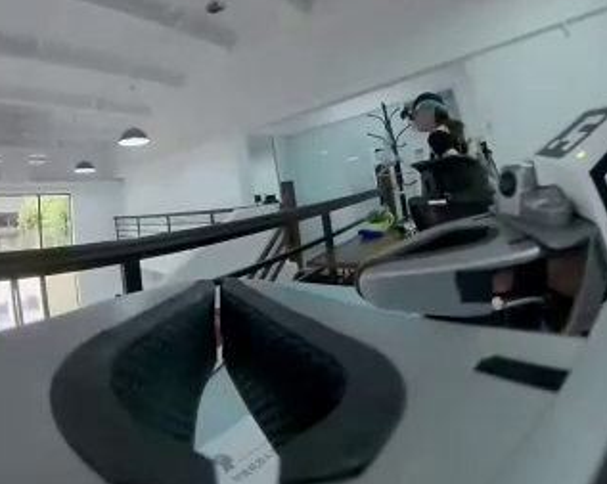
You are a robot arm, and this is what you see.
Which is closest to the camera between the spot at pixel (414, 12) and the spot at pixel (454, 213)? Answer: the spot at pixel (454, 213)
Tell me the distance between the camera and the spot at pixel (397, 81). Answer: 3.29 meters
Judging by depth only, is the spot at pixel (71, 56) nearer to the viewer than the spot at pixel (23, 272)? Return a boolean. Answer: false
In this picture, how far from the camera is the spot at pixel (320, 35)? Answer: 3.44 meters
What is the distance between the camera and the spot at pixel (224, 41)? Answer: 3.70 meters
